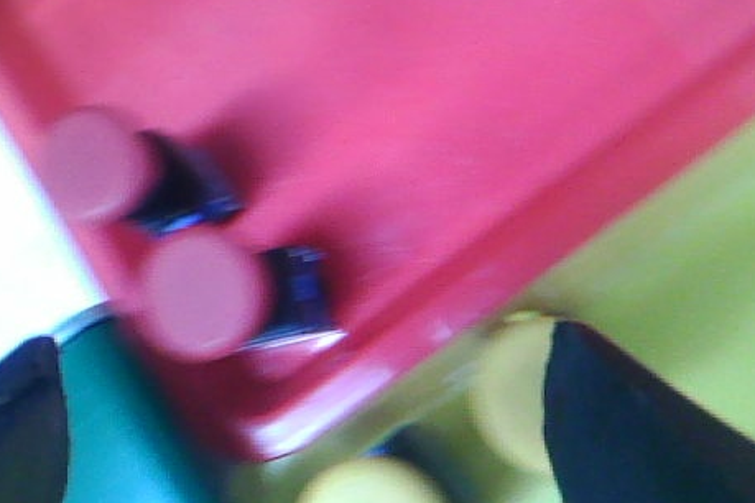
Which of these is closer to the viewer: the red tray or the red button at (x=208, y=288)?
red button
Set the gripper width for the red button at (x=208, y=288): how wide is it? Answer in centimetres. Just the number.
3.7
